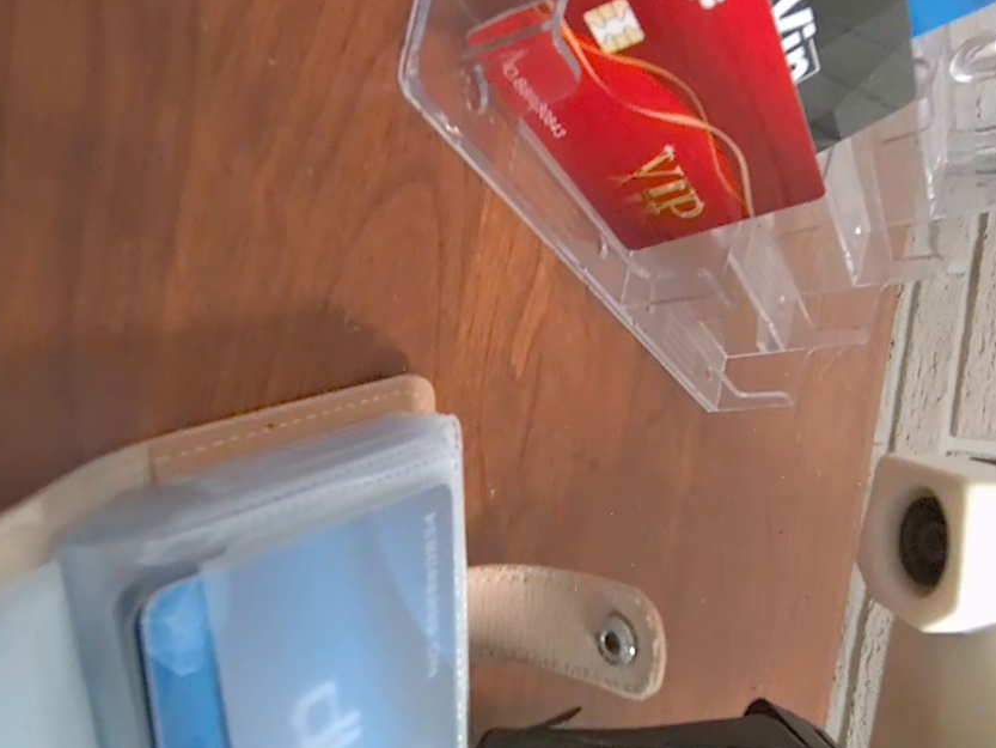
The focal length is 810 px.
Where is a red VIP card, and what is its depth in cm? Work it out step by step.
Position in the image: (664, 110)
Edges: (550, 153), (783, 55)
Apparent size = √((783 − 550)² + (153 − 55)²) = 253 px
Actual size ≈ 5.3 cm
Depth = focal length × actual size / apparent size = 810 × 5.3 / 253 = 17.0 cm
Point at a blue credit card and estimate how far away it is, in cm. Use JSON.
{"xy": [305, 643], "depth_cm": 11.2}
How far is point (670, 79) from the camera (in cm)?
16.6
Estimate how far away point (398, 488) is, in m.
0.125
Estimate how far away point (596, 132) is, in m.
0.180
